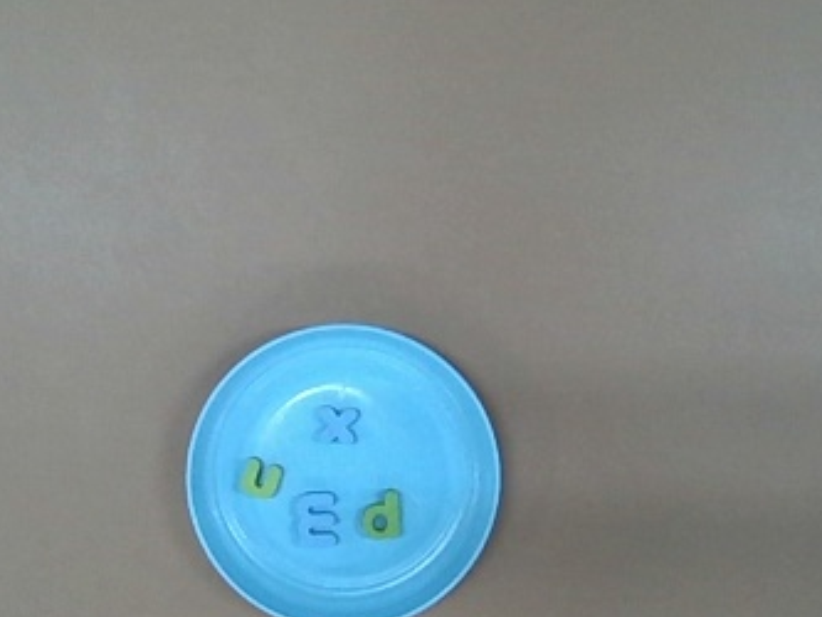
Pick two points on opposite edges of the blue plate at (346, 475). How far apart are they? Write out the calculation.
Physical span ~ 19.9 cm
Opposite edges: (188, 477), (499, 477)
Span in the image = 499 - 188 = 311 px
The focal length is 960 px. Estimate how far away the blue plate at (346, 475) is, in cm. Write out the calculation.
Depth = focal length * physical span / span in the image = 960 * 19.9 / 311 = 61.4 cm
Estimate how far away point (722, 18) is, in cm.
60.5
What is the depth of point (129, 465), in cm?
63.0
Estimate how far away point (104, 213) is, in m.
0.610
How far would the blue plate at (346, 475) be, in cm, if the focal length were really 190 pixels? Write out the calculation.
Depth = focal length * physical span / span in the image = 190 * 19.9 / 311 = 12.2 cm
